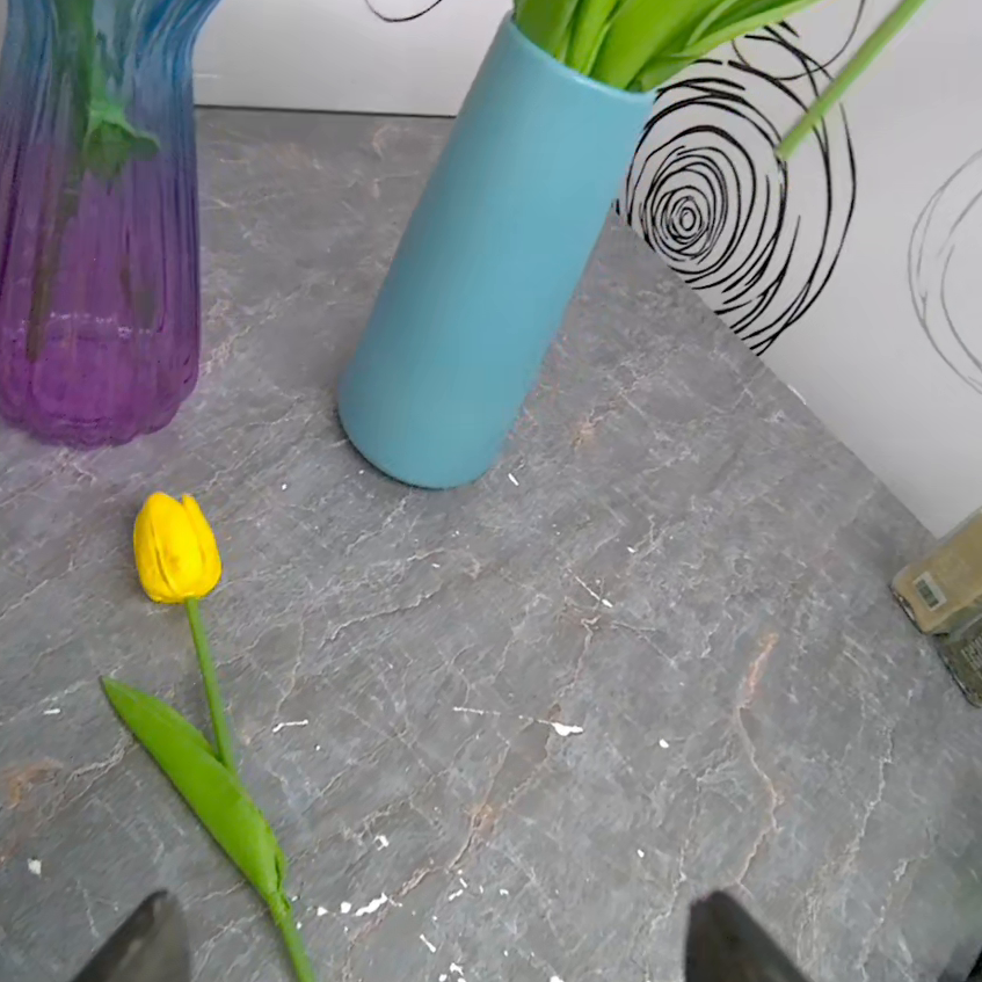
[request] Before I pick it up, is the blue vase at (x=506, y=223) wider than 6 cm? Return a boolean.
[reply] true
[request] I want to know how far the blue vase at (x=506, y=223) is from the camera. In cm, please. Tell me briefly.
[reply] Approximately 33.5 cm.
[request] Okay, and how long is the blue vase at (x=506, y=223), in cm? Tell me briefly.
[reply] About 20.7 cm.
